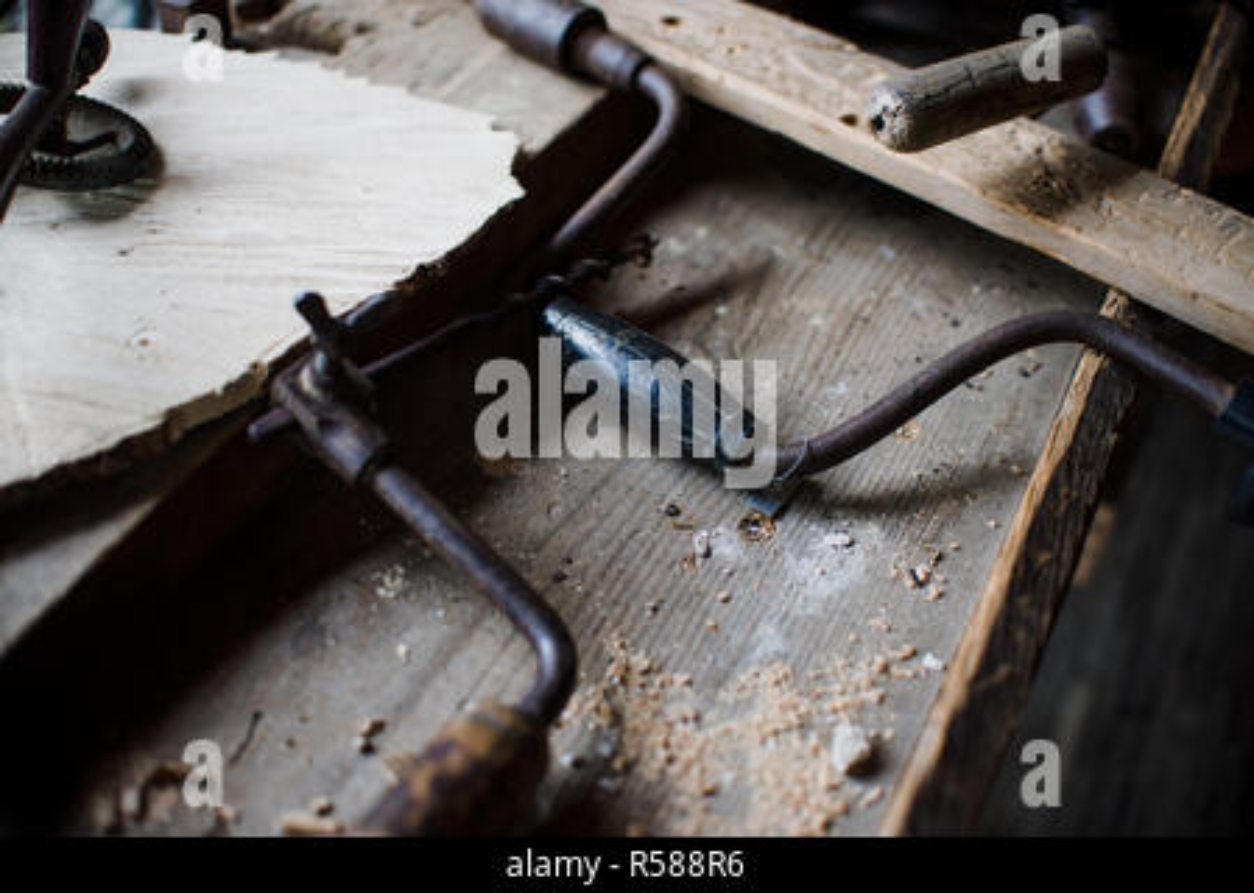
how big is the wooden drill handle at 981,90 lengthwise
Answer:
4.3in
So how far away from us is the wooden handle knob at 467,779 in this picture?
Answer:
20.1in
For this image, determine the depth of the rusty metal rod at 992,353.
Answer:
26.4in
Give me the width of the wooden drill handle at 981,90, please.
Answer:
1.3in
Test: the wooden handle knob at 467,779 width greater than 0.8in? Answer yes or no.
Answer:
Yes
Before the grasp: does the rusty metal rod at 992,353 fit within a 1in grip aperture? Answer yes or no.
Answer:
Yes
